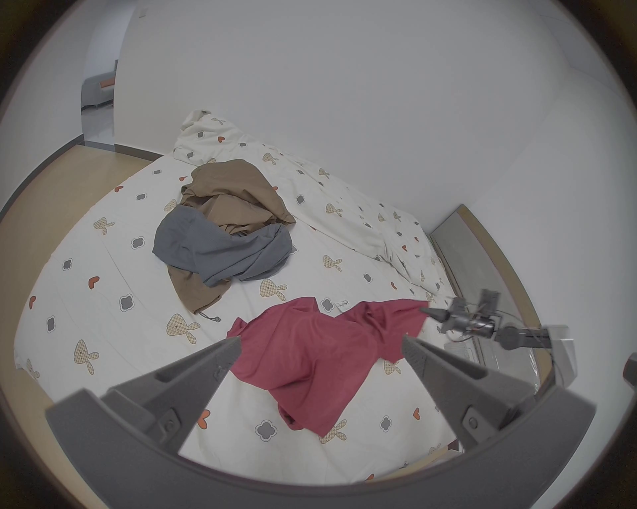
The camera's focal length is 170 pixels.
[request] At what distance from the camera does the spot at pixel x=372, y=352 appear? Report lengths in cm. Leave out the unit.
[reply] 31.4
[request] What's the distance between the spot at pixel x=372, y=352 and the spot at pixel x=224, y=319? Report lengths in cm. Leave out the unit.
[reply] 34.7
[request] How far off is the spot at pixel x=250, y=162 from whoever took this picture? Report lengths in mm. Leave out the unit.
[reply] 730
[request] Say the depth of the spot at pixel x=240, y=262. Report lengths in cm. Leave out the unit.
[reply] 40.4
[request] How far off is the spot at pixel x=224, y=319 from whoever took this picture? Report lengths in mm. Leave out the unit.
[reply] 375
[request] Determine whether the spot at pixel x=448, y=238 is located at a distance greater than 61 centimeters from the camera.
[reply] Yes
